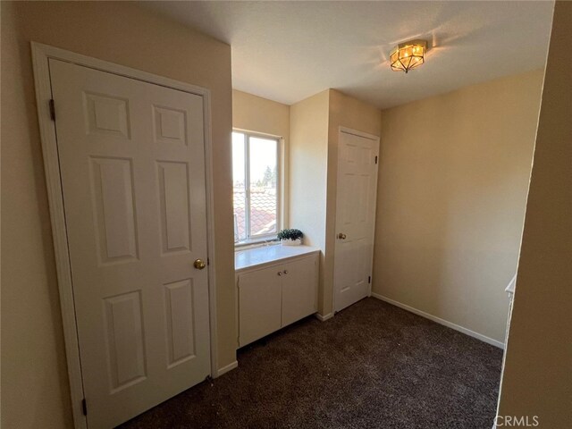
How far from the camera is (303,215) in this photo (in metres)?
2.55

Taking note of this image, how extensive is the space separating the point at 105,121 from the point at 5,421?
1193 millimetres

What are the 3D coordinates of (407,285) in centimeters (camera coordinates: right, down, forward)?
(143, 83, 264)

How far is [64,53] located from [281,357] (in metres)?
2.35

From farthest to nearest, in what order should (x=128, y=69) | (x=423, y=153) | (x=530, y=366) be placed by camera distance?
1. (x=423, y=153)
2. (x=128, y=69)
3. (x=530, y=366)

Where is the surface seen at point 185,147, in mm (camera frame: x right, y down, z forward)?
(-624, -413, 1401)

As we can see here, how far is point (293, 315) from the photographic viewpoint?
2258 mm

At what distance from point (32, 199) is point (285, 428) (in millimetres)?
1761

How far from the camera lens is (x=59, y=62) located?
104cm

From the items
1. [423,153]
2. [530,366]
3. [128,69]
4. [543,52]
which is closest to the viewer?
[530,366]

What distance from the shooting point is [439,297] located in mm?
2402

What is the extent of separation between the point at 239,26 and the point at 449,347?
9.84ft

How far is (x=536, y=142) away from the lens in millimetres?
494

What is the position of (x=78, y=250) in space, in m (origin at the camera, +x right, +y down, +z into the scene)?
(-1.05, 0.18, 1.14)

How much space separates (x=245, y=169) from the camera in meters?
2.45

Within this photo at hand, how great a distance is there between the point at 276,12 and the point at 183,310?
1872 millimetres

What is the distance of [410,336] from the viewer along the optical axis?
220cm

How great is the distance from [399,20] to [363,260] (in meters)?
2.30

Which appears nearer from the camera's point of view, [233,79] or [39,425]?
[39,425]

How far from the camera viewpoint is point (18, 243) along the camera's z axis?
2.63 feet

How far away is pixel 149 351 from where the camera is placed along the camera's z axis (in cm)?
140

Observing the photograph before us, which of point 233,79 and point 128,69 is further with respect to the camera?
point 233,79

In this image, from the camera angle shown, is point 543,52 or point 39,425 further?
point 543,52
